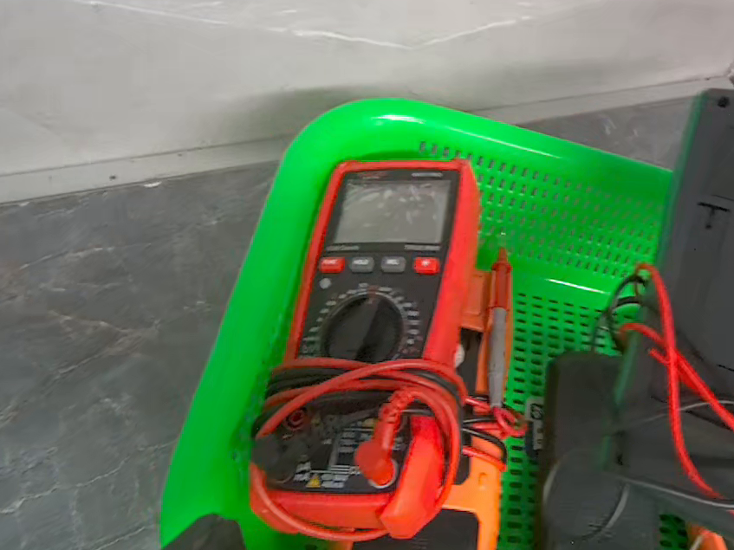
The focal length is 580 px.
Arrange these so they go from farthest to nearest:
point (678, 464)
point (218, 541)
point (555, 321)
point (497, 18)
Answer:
point (497, 18) → point (555, 321) → point (678, 464) → point (218, 541)

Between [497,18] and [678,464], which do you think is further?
[497,18]

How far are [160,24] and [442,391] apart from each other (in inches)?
10.20

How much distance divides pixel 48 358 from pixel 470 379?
217 mm

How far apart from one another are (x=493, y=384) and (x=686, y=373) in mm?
109

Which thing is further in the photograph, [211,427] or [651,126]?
[651,126]

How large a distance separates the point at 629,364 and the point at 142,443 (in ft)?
0.800

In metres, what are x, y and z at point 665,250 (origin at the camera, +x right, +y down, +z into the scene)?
(0.129, -0.009, 0.230)

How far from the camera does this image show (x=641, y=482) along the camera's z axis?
228 mm

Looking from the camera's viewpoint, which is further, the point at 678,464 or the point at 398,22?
the point at 398,22

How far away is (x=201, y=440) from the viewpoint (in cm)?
24.3

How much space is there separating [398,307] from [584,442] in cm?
13.0

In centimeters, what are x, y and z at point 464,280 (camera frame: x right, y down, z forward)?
(4.9, 0.2, 28.1)

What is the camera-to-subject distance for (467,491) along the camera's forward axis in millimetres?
283

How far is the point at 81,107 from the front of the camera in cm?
39.6

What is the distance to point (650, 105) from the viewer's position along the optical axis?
519 millimetres

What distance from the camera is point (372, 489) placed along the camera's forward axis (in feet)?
0.771

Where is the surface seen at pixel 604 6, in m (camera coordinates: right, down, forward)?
(0.199, -0.213, 0.444)

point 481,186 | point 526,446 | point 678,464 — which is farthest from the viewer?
point 481,186

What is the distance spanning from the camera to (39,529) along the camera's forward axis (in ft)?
1.039

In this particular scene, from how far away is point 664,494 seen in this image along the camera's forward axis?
223mm

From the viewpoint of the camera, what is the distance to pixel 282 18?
379 mm

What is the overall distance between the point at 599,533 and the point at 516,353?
0.117m
